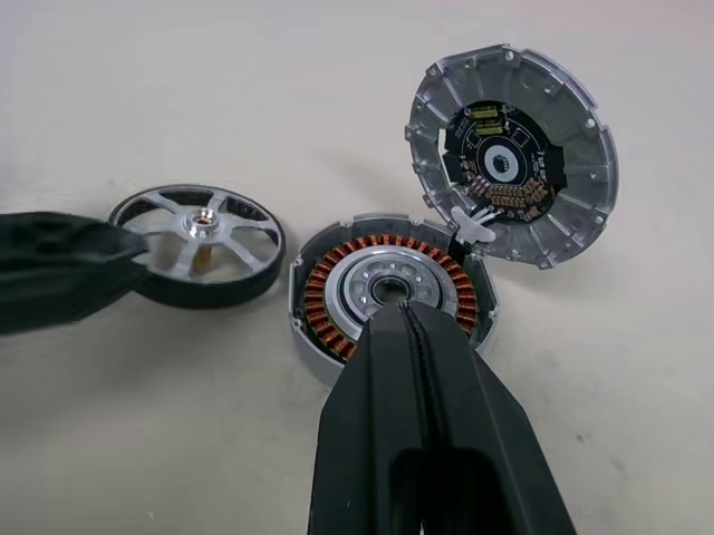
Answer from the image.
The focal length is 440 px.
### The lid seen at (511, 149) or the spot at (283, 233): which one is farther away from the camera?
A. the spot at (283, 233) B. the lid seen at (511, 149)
A

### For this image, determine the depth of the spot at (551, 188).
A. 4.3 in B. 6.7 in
B

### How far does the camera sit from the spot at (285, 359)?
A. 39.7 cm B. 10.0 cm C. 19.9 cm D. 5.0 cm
C

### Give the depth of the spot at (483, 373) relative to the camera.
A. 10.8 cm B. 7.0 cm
B

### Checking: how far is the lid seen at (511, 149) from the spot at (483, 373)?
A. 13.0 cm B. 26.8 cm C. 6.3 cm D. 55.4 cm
A

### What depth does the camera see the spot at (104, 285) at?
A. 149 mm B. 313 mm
A

